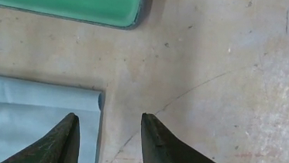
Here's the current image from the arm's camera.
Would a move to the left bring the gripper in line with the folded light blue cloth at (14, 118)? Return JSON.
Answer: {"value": true}
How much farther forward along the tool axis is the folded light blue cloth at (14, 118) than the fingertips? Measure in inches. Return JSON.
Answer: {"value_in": 1.4}
